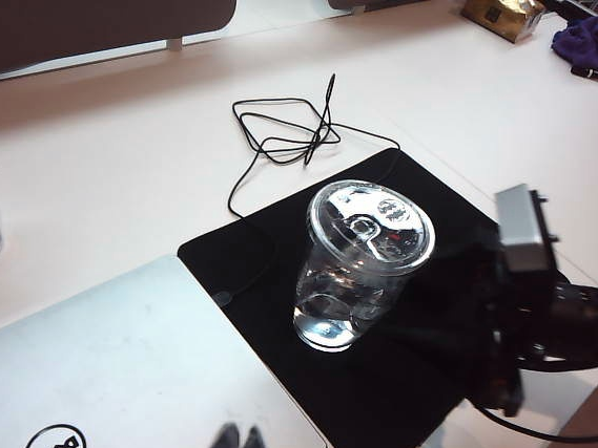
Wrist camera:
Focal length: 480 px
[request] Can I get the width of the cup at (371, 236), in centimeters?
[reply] About 8.0 cm
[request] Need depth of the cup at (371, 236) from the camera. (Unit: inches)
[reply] About 13.6 in
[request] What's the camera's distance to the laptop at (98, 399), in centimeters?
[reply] About 36.5 cm
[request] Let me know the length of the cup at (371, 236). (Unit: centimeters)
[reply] About 14.0 cm
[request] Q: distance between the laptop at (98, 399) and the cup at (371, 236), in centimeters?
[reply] About 24.0 cm
